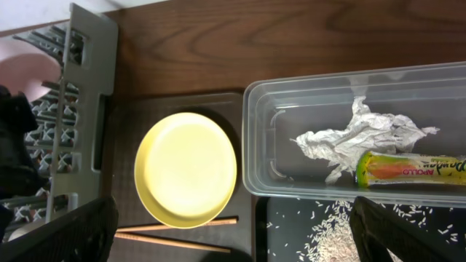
how far to strafe and how far to raise or lower to aim at the wooden chopstick @ [175, 243] Answer: Left by 9.3 cm, down by 26.2 cm.
Align with the tissue @ [382, 133]: left or right? Answer: Right.
What is the projected distance from the fingertips to the wooden chopstick @ [175, 243] along the approach direction? Answer: 20.4 cm.
Which way, and how far, should the hand shift sideways to be centered on the plate @ [185, 164]? Answer: Left by 8.0 cm.
How far does the camera sit from the plate @ [185, 164]? Answer: 40.4 cm.
